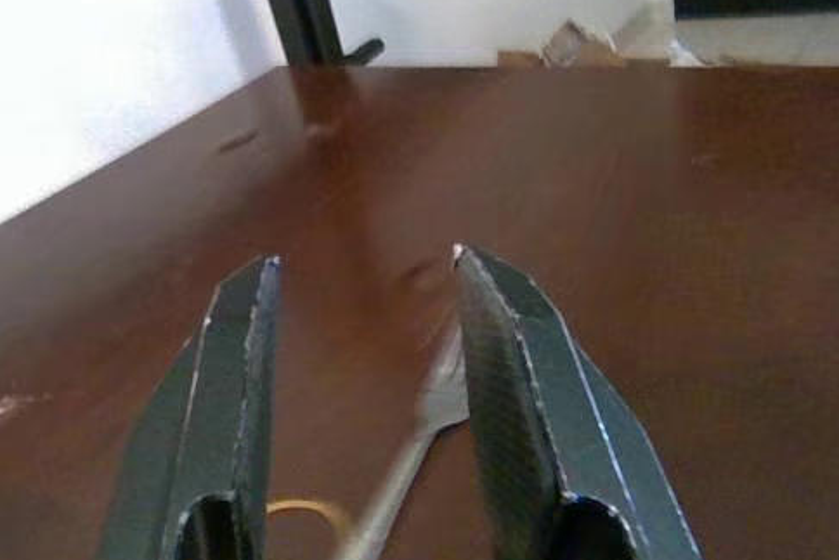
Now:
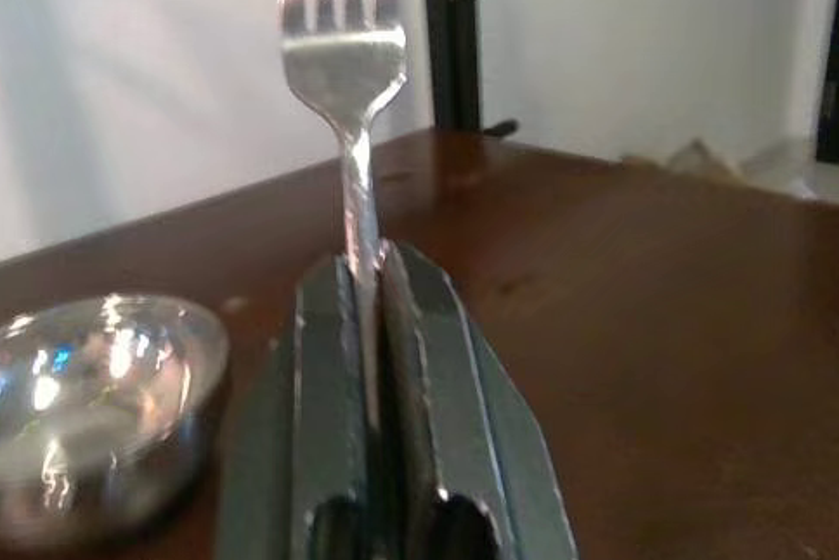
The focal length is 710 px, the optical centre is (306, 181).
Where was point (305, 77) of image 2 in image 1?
moved
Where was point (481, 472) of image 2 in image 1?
on the gripper
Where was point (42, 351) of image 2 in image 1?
out of view
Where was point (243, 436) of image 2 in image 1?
on the gripper
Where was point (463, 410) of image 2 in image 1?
on the gripper
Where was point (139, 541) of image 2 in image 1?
out of view
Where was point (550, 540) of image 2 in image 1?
on the gripper
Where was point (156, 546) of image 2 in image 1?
out of view
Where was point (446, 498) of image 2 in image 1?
on the gripper
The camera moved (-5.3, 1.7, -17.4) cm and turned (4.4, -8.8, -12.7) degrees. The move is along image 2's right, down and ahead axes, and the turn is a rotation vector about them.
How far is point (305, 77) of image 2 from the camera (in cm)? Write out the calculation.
In image 1: it moved, so can't triangulate
Depth ≈ 12.9 cm
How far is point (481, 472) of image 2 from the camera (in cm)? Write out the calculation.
In image 1: it moves with the camera, so can't triangulate
Depth ≈ 6.6 cm
